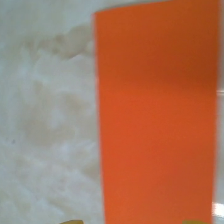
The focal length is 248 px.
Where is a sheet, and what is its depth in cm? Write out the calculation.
Position in the image: (157, 116)
Edge pixels: (98, 119), (216, 119)
Apparent size = 216 - 98 = 118 px
True size ≈ 9.7 cm
Depth = focal length * true size / apparent size = 248 * 9.7 / 118 = 20.4 cm
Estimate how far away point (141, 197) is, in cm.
21.2
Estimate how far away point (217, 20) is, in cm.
16.6
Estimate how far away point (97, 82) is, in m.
0.210
